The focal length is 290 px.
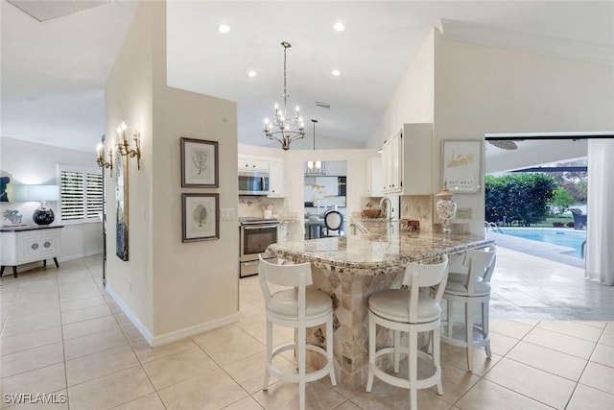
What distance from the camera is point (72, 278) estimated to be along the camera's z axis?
4.96 m

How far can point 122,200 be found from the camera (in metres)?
3.40

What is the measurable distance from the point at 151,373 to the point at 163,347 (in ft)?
1.35

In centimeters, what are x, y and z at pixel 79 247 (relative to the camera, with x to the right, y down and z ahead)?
(-533, 99, 675)

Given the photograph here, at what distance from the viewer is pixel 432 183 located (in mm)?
3102

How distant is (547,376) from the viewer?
84.7 inches

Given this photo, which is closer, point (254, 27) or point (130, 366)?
point (130, 366)

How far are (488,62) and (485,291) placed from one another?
2.32 m

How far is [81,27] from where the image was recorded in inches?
120

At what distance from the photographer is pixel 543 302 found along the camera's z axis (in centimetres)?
366

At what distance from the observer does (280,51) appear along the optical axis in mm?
4008

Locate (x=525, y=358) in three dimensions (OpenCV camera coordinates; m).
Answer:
(1.82, 1.28, 2.40)

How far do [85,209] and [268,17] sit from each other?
648 cm

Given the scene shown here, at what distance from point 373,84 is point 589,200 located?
12.7 feet

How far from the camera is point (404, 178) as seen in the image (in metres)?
3.07

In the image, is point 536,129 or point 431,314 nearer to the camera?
point 431,314

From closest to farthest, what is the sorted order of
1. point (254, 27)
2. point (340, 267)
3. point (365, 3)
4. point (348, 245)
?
point (340, 267)
point (348, 245)
point (365, 3)
point (254, 27)

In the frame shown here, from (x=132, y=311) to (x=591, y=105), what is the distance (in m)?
5.28

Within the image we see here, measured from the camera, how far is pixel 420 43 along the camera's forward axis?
3303mm

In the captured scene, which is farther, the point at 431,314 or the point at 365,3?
the point at 365,3

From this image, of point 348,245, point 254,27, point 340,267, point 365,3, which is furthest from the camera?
point 254,27

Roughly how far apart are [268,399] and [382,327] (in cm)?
94

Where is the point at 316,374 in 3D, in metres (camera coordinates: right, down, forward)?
(0.06, 1.07, 1.82)
